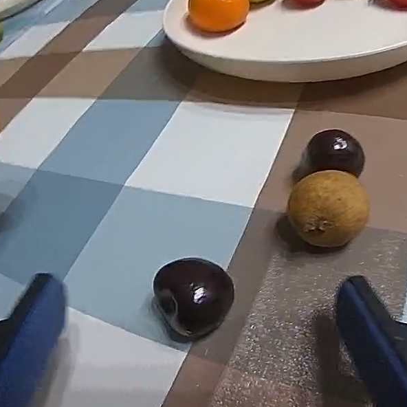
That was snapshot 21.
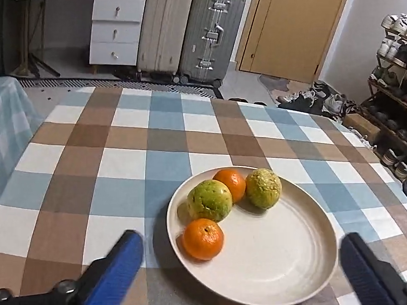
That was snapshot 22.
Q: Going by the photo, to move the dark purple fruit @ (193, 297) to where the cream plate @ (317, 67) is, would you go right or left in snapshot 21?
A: right
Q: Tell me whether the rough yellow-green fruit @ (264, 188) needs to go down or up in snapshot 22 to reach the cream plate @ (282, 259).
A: down
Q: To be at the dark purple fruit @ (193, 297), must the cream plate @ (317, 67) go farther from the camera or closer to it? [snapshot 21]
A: closer
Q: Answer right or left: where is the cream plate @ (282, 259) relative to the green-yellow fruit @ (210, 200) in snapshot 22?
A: right
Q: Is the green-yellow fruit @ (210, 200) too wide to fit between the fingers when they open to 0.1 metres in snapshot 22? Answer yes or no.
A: no
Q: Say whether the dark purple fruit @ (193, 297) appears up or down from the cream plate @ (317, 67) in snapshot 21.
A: down
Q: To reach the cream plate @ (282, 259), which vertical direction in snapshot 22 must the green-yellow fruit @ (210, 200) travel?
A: down
